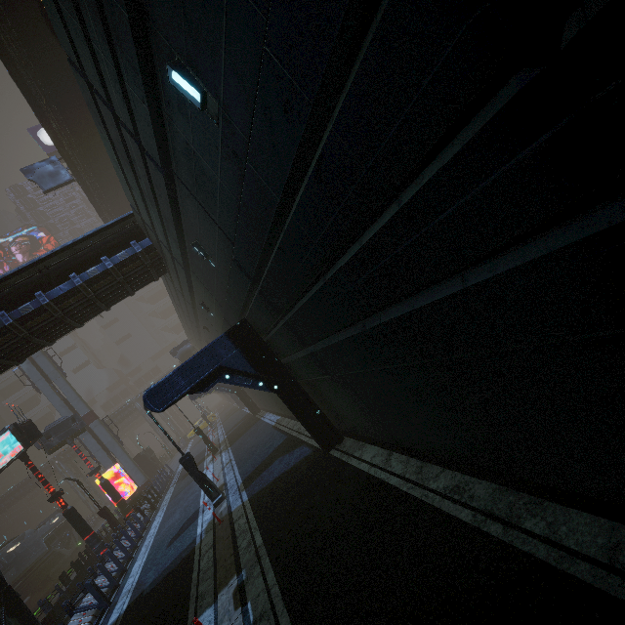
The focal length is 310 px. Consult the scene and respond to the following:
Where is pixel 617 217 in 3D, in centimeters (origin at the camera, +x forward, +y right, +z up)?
(175, 171, 53)

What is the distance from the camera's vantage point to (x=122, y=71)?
539cm

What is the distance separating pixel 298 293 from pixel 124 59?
15.4ft

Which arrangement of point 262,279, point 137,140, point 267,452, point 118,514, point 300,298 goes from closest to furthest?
point 300,298, point 262,279, point 137,140, point 267,452, point 118,514

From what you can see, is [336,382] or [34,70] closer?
[336,382]

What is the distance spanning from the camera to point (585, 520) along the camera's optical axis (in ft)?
11.5

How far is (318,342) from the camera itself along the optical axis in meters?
6.92

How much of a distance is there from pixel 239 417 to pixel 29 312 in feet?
77.4

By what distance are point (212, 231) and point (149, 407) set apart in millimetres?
4993

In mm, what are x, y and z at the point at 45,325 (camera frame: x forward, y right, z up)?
(12797, -10937, -540)

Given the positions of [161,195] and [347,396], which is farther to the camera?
[161,195]

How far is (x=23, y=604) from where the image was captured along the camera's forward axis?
475 inches

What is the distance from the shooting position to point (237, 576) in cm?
746

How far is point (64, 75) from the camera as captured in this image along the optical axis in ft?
58.8

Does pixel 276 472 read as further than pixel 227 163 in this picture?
Yes

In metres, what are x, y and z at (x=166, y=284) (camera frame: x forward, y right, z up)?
(21.02, -9.82, 1.87)

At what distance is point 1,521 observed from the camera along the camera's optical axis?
51.5m

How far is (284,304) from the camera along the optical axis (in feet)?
21.3

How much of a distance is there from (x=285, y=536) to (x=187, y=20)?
9597mm

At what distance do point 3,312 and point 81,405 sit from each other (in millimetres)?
24234

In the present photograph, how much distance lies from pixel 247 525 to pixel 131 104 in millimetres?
11058

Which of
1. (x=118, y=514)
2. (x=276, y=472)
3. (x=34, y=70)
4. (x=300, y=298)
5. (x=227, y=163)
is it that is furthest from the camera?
(x=118, y=514)

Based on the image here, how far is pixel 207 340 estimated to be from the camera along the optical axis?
2592 centimetres
